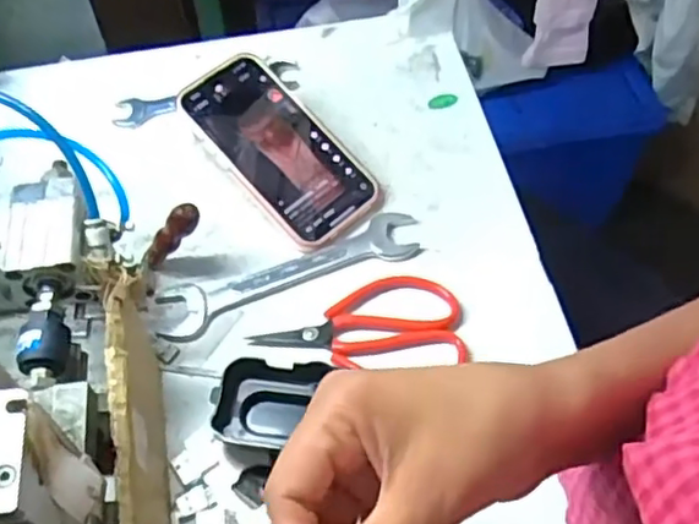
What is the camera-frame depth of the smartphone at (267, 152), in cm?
51.9
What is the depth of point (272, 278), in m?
0.485
